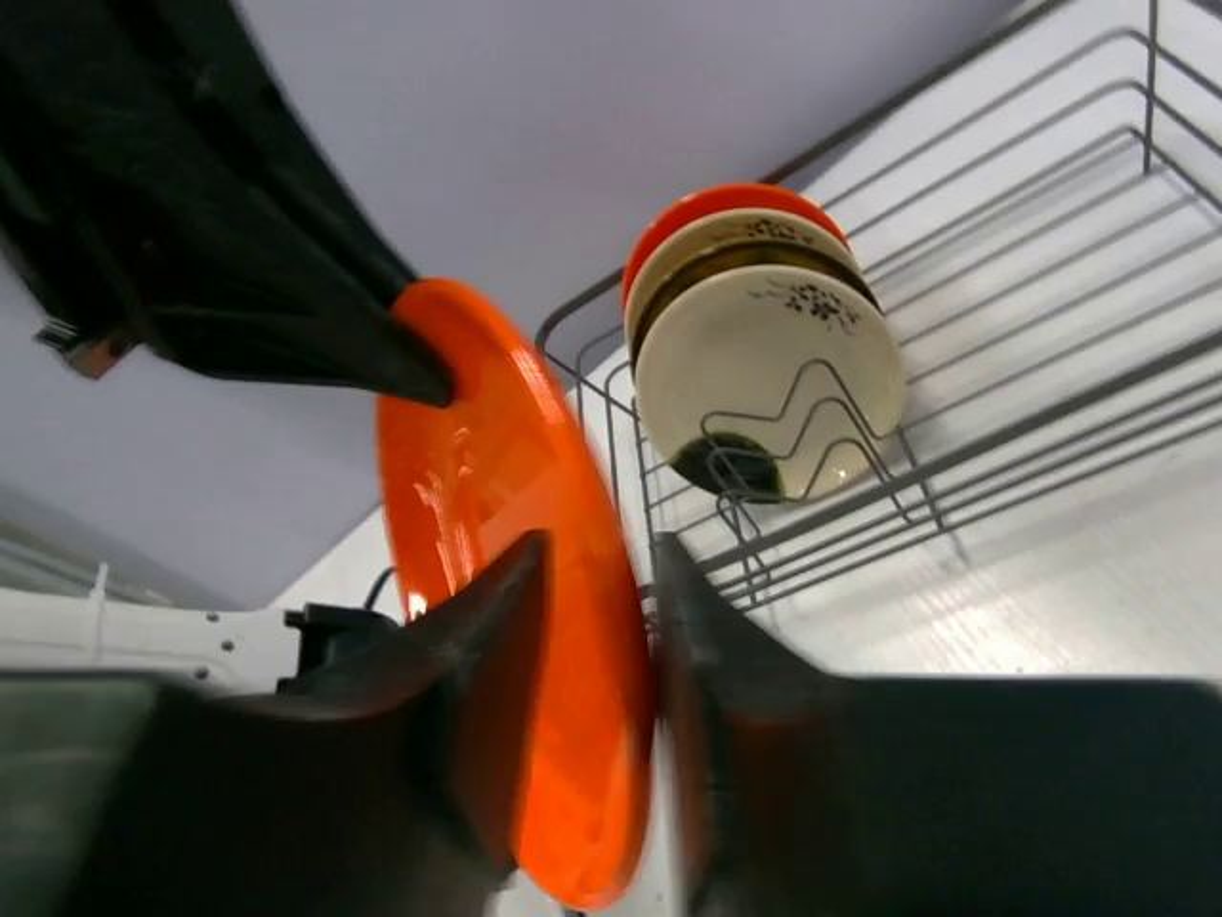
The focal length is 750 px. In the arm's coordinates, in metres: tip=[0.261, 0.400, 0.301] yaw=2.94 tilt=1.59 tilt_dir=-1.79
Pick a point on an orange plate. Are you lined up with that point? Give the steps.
Orange plate: at (499, 514)
Going straight down, the gripper lands at: (978, 851)
Error right in the image ≈ -0.046 m
Error up in the image ≈ 0.036 m
Image right, in the arm's axes = (cos(yaw), sin(yaw)) = (cos(2.94), sin(2.94)) = (-0.980, 0.200)
Image up, in the arm's axes = (-sin(yaw), cos(yaw)) = (-0.200, -0.980)
Move = error right * image right + error up * image up = -0.046 * (-0.980, 0.200) + 0.036 * (-0.200, -0.980) = (0.038, -0.044) m
New position = tip + move = (0.261, 0.400) + (0.038, -0.044) = (0.299, 0.356) m
Length of the move = sqrt(0.038^2 + (-0.044)^2) = 0.058 m
Lined up (within 0.02 m)? 0.058 >= 0.02, so no
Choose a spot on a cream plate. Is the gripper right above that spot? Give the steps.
Cream plate: at (764, 362)
Going straight down, the gripper lands at: (978, 851)
Error right in the image ≈ -0.026 m
Error up in the image ≈ 0.243 m
Image right, in the arm's axes = (cos(yaw), sin(yaw)) = (cos(2.94), sin(2.94)) = (-0.980, 0.200)
Image up, in the arm's axes = (-sin(yaw), cos(yaw)) = (-0.200, -0.980)
Move = error right * image right + error up * image up = -0.026 * (-0.980, 0.200) + 0.243 * (-0.200, -0.980) = (-0.023, -0.243) m
New position = tip + move = (0.261, 0.400) + (-0.023, -0.243) = (0.238, 0.157) m
Length of the move = sqrt((-0.023)^2 + (-0.243)^2) = 0.244 m
Lined up (within 0.02 m)? 0.244 >= 0.02, so no
